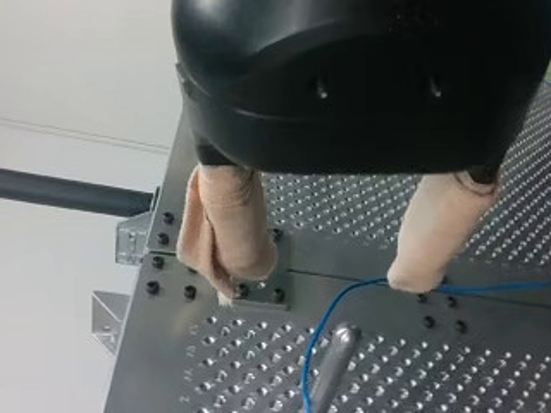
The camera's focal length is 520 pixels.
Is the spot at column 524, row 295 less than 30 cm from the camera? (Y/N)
N

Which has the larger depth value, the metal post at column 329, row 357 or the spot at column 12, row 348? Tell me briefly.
The farther one is the spot at column 12, row 348.

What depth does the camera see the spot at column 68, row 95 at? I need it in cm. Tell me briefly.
It's 164.0 cm away.

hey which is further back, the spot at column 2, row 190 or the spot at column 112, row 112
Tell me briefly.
The spot at column 112, row 112 sits farther back.

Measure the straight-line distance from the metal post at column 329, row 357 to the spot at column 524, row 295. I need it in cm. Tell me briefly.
Straight line: 37.1 cm.

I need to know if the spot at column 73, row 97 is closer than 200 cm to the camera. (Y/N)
Y

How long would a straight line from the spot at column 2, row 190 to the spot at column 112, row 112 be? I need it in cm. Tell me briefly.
It's about 118.9 cm.

